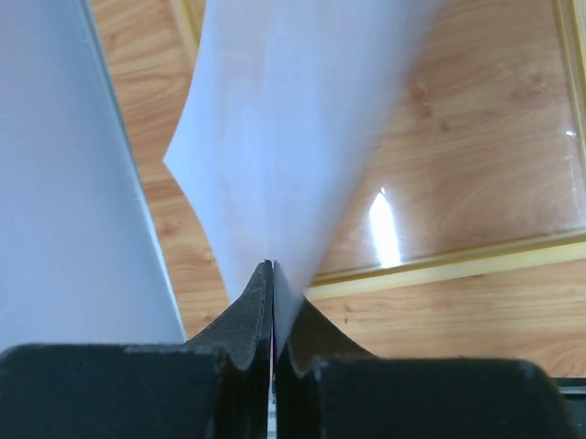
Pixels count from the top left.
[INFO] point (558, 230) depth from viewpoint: 36 cm.
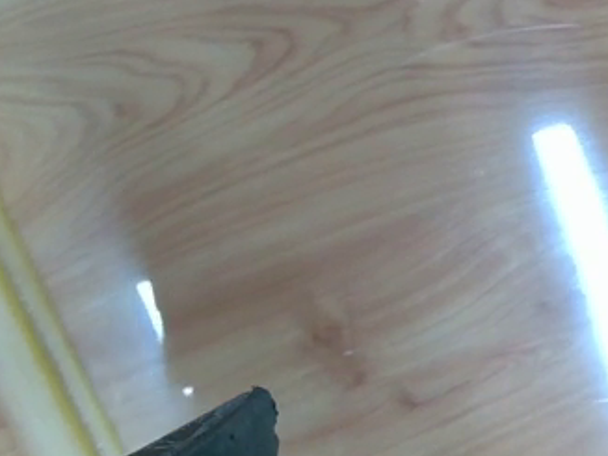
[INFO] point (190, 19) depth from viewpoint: 27 cm.
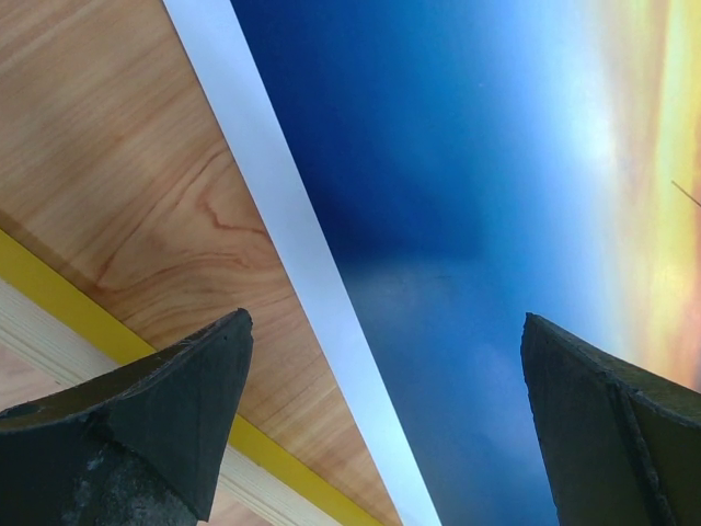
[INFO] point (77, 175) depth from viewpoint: 14 cm.
